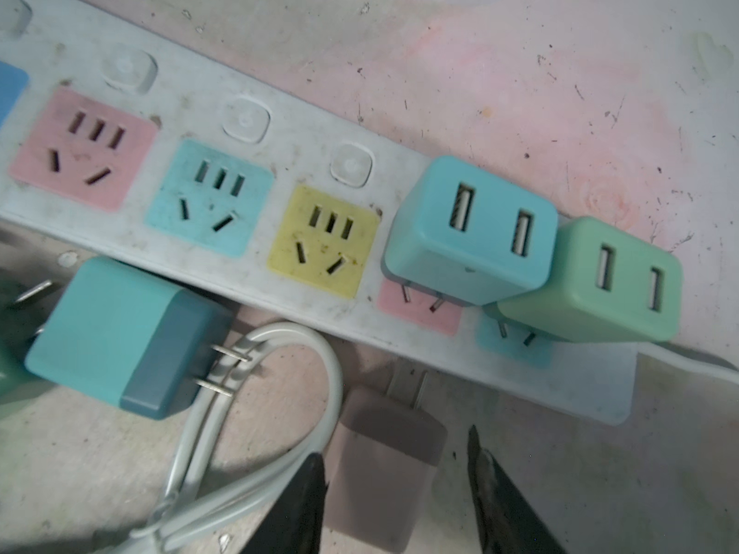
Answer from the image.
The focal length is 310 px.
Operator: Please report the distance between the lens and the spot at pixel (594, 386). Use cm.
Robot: 12.3
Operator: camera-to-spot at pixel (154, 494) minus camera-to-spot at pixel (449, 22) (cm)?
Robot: -6.1
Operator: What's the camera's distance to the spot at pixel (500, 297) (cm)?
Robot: 9.4
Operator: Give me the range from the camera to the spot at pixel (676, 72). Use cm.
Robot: 20.6
